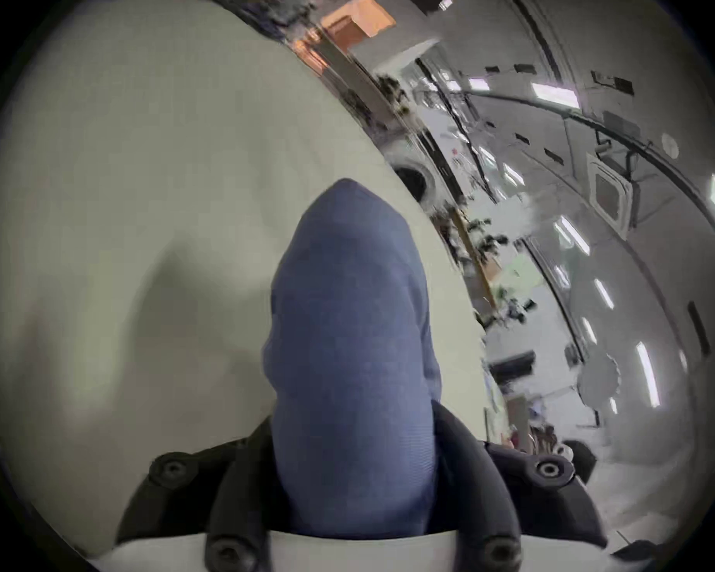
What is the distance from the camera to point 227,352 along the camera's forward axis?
110 mm

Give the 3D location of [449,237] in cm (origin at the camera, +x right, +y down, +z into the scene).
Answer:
(234.4, -125.9, 525.0)

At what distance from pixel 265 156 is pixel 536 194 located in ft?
25.846

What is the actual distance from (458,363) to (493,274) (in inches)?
99.74

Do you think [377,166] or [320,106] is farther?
[377,166]

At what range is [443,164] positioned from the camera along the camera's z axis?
1.215 m

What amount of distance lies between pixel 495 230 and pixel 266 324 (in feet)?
24.077

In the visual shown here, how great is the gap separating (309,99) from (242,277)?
20.39 inches

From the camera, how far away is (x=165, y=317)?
0.282 feet

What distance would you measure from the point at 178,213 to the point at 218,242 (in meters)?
0.035

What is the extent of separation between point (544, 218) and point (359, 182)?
25.589 ft

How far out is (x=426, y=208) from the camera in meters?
1.484

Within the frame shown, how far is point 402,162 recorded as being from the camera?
4.096 feet

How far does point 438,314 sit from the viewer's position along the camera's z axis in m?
0.518

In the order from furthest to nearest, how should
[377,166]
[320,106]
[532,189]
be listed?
[532,189] → [377,166] → [320,106]

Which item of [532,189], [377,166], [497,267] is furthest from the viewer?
[532,189]

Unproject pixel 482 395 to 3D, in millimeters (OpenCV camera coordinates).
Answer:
(472, 413, 681)

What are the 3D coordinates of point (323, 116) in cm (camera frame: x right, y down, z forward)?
(-8.2, -40.5, 42.1)

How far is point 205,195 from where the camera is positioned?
0.417ft

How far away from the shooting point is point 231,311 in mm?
121

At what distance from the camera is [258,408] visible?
0.110 metres

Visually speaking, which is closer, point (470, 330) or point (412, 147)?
point (470, 330)

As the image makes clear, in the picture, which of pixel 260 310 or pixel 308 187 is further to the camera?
pixel 308 187
